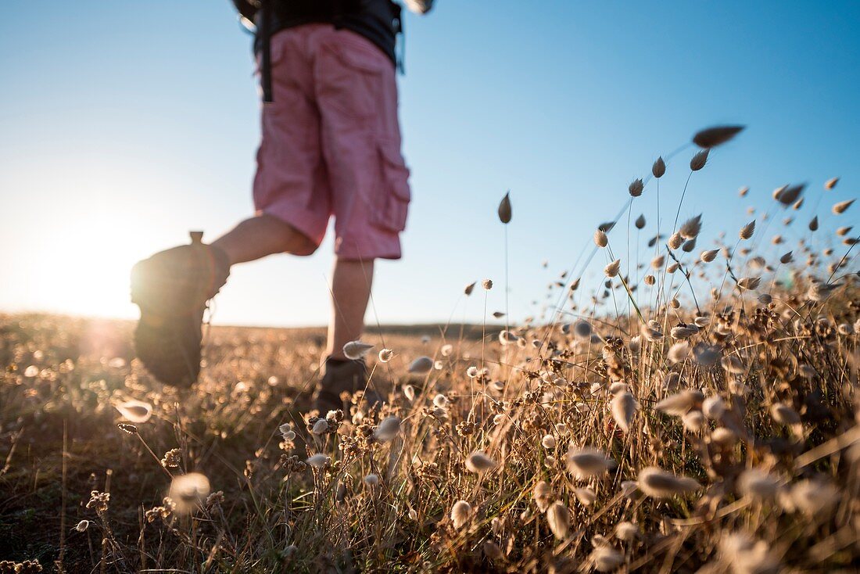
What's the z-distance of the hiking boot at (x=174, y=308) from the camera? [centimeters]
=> The depth is 113.6 centimeters.
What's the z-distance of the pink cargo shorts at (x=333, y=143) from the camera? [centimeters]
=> The depth is 129.6 centimeters.
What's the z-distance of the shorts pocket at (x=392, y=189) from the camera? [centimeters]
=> The depth is 129.5 centimeters.
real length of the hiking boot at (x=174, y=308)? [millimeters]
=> close to 293 millimeters
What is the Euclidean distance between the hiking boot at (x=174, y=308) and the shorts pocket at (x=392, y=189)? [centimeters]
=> About 50.6 centimeters apart.
